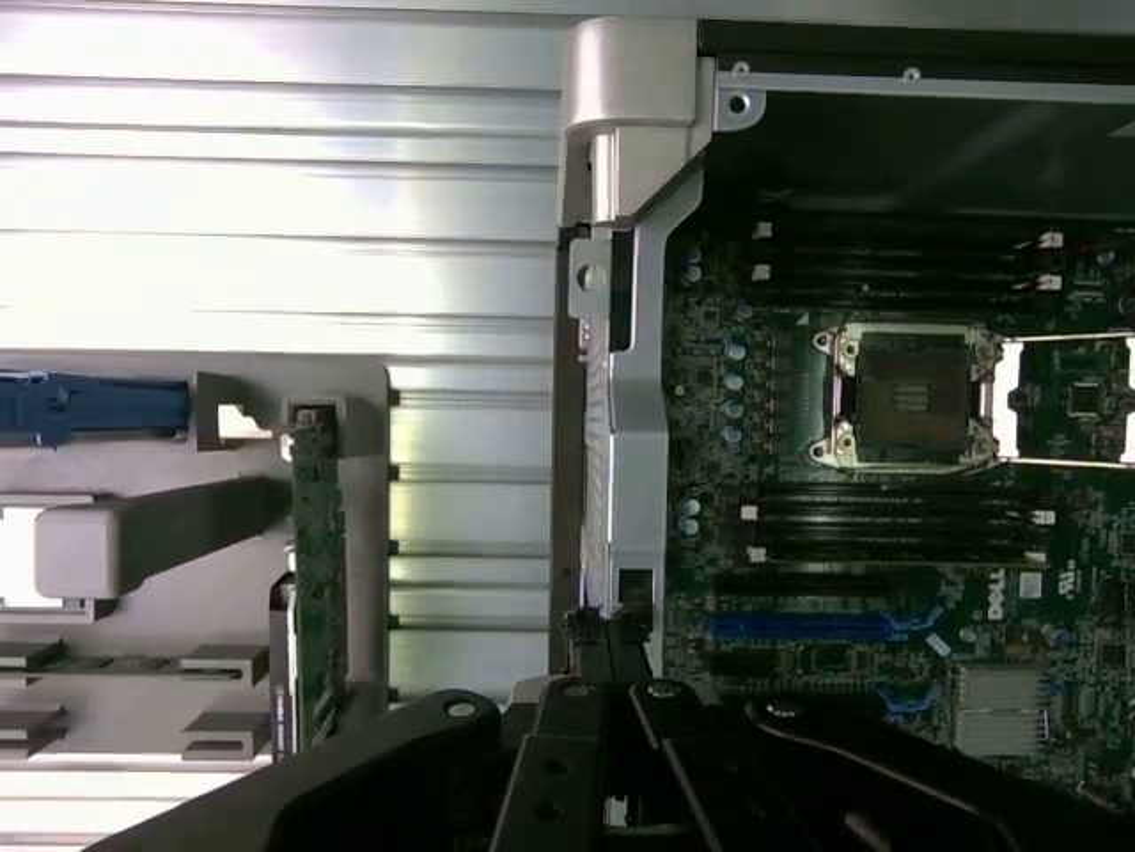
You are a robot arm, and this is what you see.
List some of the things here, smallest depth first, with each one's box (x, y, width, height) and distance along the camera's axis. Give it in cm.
1. gray plastic block: [35, 477, 252, 123]; 22.2 cm
2. green computer motherboard: [270, 403, 79, 357]; 29.4 cm
3. gray plastic block: [179, 644, 91, 43]; 34.1 cm
4. gray plastic block: [181, 712, 89, 49]; 34.2 cm
5. open computer chassis: [553, 20, 582, 789]; 35.1 cm
6. green computer motherboard: [663, 211, 472, 598]; 35.4 cm
7. gray plastic block: [0, 351, 390, 405]; 36.4 cm

